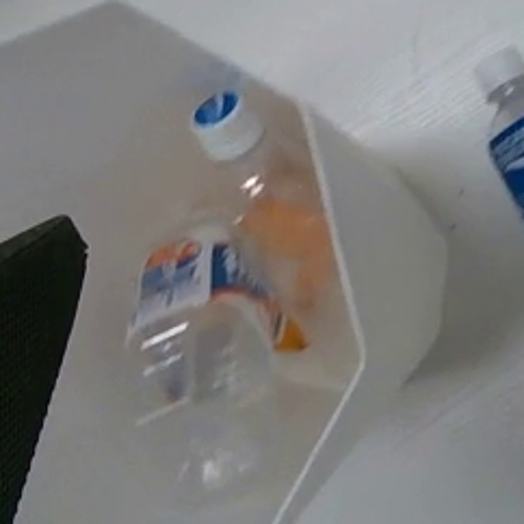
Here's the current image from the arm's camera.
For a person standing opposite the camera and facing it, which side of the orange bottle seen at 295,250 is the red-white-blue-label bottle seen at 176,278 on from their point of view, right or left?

right

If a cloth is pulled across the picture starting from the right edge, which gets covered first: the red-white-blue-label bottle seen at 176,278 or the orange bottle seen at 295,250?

the orange bottle

